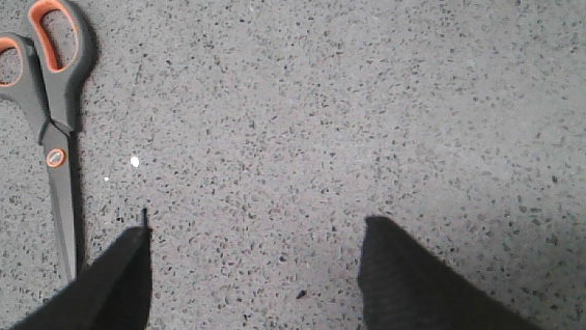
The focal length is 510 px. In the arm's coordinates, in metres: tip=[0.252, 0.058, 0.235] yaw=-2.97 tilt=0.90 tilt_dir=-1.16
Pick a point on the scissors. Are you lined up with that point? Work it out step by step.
Scissors: at (45, 89)
Spot straight below the gripper: (341, 321)
Offset right in the picture: about -0.161 m
Offset up in the picture: about 0.138 m
Picture right, in the arm's axes = (cos(yaw), sin(yaw)) = (cos(-2.97), sin(-2.97)) = (-0.985, -0.171)
Picture up, in the arm's axes = (-sin(yaw), cos(yaw)) = (0.171, -0.985)
Move = offset right * picture right + offset up * picture up = -0.161 * (-0.985, -0.171) + 0.138 * (0.171, -0.985) = (0.182, -0.108) m
Goal = tip + move = (0.252, 0.058) + (0.182, -0.108) = (0.434, -0.050) m
Distance to move = sqrt(0.182^2 + (-0.108)^2) = 0.212 m
Lined up (within 0.02 m)? 0.212 >= 0.02, so no
